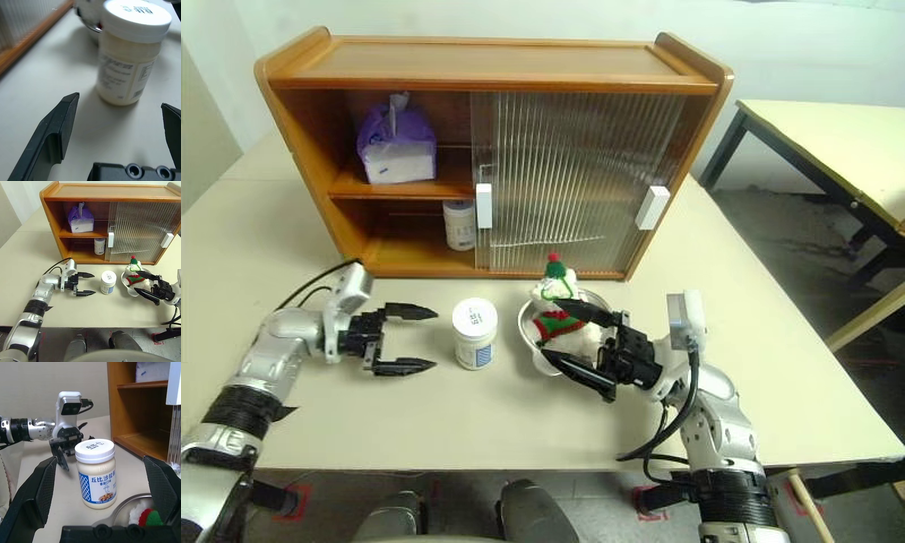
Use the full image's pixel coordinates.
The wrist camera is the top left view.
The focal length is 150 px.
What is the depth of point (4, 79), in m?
0.18
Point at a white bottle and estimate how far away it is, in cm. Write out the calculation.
Position in the image: (131, 56)
Edges: (99, 49), (158, 55)
Size in pixels = sqrt((158 - 99)^2 + (55 - 49)^2) = 59 px
True size ≈ 5.4 cm
Depth = focal length * true size / size in pixels = 150 * 5.4 / 59 = 13.7 cm
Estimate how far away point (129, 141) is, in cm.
14.6
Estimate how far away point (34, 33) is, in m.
0.24
